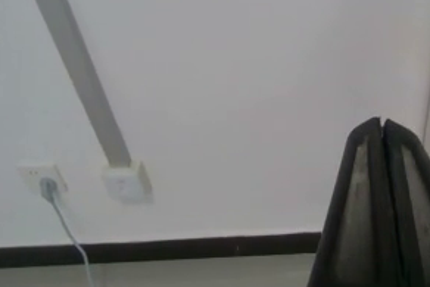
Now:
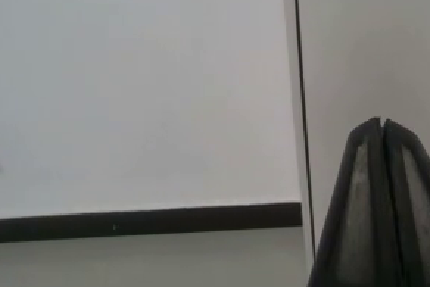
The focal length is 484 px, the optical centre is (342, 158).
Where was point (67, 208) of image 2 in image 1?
[203, 232]
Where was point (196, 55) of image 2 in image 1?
[346, 110]
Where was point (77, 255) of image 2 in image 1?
[209, 273]
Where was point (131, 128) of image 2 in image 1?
[276, 168]
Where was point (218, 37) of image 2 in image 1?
[368, 96]
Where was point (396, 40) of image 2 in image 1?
out of view
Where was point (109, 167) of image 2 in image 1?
[249, 198]
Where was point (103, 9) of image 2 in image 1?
[278, 74]
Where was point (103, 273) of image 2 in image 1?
out of view
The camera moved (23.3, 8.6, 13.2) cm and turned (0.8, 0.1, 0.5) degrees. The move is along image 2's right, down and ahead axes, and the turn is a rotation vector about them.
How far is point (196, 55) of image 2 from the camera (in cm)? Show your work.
In image 1: (346, 110)
Lens distortion: small
Corrected for the turn = (346, 110) rotated by (-0.8, -0.1, -0.5) degrees = (345, 117)
Disparity in x = 345 − 196 = 149 px
Pixels from centre = 345 − 342 = 3 px
Depth = (focal length × move right − pixels from centre × move ahead) / disparity = (484 × 23.3 − 3 × 13.2) / 149 = (11277.2 − 39.6) / 149 = 11237.6 / 149 = 75.4 cm
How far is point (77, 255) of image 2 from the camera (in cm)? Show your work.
In image 1: (209, 273)
Lens distortion: small
Corrected for the turn = (209, 273) rotated by (-0.8, -0.1, -0.5) degrees = (209, 281)
Disparity in x = 209 − 77 = 132 px
Pixels from centre = 209 − 342 = -133 px
Depth = (focal length × move right − pixels from centre × move ahead) / disparity = (484 × 23.3 − (-133) × 13.2) / 132 = (11277.2 − (-1755.6)) / 132 = 13032.8 / 132 = 98.7 cm
